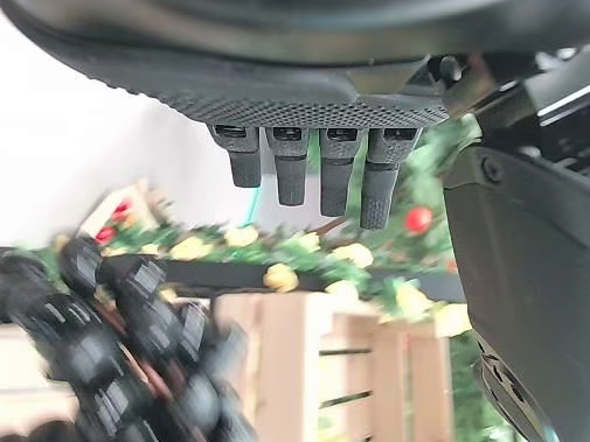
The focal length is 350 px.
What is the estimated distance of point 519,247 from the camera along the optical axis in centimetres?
6.6

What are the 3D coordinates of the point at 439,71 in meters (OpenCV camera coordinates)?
(0.025, -0.026, 0.062)

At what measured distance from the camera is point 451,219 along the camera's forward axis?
8.2cm

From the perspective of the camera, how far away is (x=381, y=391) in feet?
1.911

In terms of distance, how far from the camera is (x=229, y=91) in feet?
0.211

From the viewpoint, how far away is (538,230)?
0.060m

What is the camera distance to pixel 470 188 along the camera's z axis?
0.072 metres

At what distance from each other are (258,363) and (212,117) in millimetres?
290

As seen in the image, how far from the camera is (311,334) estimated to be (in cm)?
31.0

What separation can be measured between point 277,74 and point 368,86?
1.6 cm

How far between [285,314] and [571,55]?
0.303 meters

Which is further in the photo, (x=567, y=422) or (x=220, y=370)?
(x=220, y=370)

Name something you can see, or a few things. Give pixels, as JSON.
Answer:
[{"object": "grapes", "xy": [115, 350]}]

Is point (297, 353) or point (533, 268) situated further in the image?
point (297, 353)

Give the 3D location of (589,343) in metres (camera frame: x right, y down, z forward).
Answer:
(0.053, 0.022, 0.061)

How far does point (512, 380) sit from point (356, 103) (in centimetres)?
7.6

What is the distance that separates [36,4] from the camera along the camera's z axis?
0.051 m

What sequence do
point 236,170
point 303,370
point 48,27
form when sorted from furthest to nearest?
1. point 303,370
2. point 236,170
3. point 48,27
